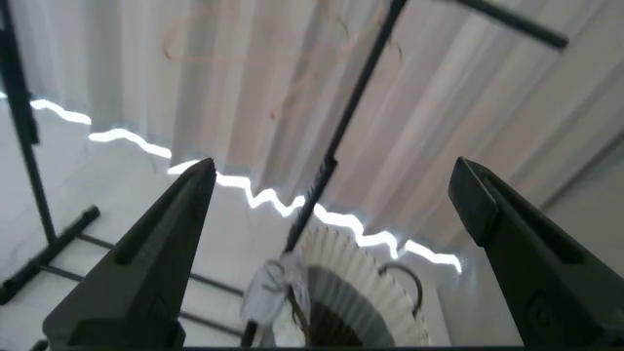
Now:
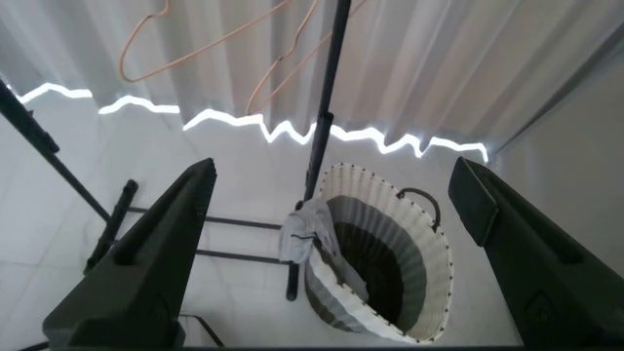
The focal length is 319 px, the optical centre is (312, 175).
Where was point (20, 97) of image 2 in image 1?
hidden
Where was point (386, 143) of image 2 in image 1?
[364, 234]
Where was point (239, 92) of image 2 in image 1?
[235, 152]
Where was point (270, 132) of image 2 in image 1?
[255, 196]
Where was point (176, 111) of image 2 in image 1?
[167, 156]
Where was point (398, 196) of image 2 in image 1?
[379, 273]
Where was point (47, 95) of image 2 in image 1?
[42, 111]
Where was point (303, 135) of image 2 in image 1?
[287, 205]
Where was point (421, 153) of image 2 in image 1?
[397, 255]
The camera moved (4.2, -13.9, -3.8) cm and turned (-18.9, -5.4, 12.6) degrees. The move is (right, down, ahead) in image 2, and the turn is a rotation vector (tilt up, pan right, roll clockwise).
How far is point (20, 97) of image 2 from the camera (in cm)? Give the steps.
In image 1: hidden, so can't triangulate
Estimated depth ≈ 145.4 cm
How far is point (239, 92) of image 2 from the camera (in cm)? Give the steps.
In image 1: (235, 152)
Lens distortion: small
With the camera's turn undone = (235, 152) rotated by (18.9, 5.4, -12.6) degrees = (246, 58)
Shift in y = 58 − 92 = -34 px
Pixels from centre = 58 − 175 = -117 px
Depth = (focal length × move down − pixels from centre × move ahead) / shift = (319 × (-13.9) − (-117) × (-3.8)) / (-34) = (-4434.1 − 444.6) / (-34) = -4878.7 / (-34) = 143.5 cm
